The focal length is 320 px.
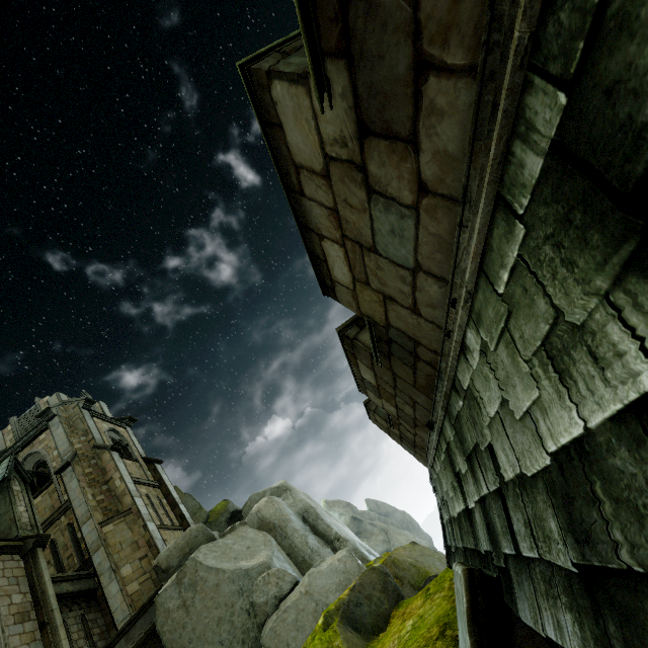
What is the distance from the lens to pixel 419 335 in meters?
3.29

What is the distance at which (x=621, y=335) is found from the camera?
91 centimetres

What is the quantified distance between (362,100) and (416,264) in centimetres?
117

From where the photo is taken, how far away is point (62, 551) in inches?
642

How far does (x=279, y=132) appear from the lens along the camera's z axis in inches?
99.6

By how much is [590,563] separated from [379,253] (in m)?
2.21

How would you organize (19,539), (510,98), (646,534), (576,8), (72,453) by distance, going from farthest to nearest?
(72,453) → (19,539) → (510,98) → (646,534) → (576,8)

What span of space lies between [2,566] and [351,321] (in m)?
17.3

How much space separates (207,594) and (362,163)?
1645cm

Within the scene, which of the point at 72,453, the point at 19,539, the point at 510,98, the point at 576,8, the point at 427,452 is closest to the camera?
the point at 576,8

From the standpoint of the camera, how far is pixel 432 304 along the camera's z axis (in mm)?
2715

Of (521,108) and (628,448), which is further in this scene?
(521,108)

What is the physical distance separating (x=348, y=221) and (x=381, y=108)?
3.42ft

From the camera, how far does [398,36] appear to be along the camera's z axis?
142 centimetres

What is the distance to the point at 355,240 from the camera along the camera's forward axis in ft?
9.45

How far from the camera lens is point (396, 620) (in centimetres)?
709

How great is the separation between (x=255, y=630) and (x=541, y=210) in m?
15.9

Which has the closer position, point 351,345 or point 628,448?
point 628,448

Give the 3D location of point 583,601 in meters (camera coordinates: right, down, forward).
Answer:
(1.09, 1.17, 1.36)

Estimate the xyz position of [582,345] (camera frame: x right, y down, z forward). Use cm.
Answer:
(87, 7, 108)

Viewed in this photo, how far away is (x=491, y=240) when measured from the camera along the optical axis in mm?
1483

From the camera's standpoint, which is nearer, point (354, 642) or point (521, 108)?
point (521, 108)

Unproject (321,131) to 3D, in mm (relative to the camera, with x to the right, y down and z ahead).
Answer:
(-17, -1309, 2199)
